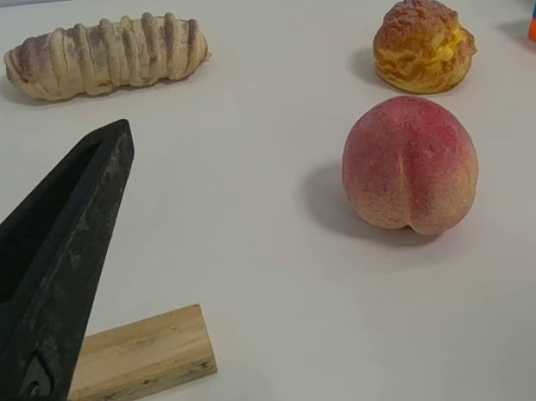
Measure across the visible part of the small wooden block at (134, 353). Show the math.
Real span: about 3.1 cm
Edge pixels: (125, 325), (148, 394)
Span in the image = sqrt((148 - 125)^2 + (394 - 325)^2) = 73 px
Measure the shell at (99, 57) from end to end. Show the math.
Real span: about 15.1 cm
Edge pixels: (6, 75), (204, 37)
Span in the image = sqrt((204 - 6)^2 + (75 - 37)^2) = 202 px
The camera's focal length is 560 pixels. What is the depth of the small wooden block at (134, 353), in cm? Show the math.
Distance from the camera = focal length * real span / span in the image = 560 * 3.1 / 73 = 23.8 cm
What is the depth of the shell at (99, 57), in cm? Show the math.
Distance from the camera = focal length * real span / span in the image = 560 * 15.1 / 202 = 41.9 cm
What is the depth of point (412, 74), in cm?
41.7
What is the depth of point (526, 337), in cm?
25.8
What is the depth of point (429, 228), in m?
0.289
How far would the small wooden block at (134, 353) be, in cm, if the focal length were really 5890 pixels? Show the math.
Distance from the camera = focal length * real span / span in the image = 5890 * 3.1 / 73 = 250.1 cm
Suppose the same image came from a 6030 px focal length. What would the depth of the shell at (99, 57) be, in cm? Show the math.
Distance from the camera = focal length * real span / span in the image = 6030 * 15.1 / 202 = 450.8 cm
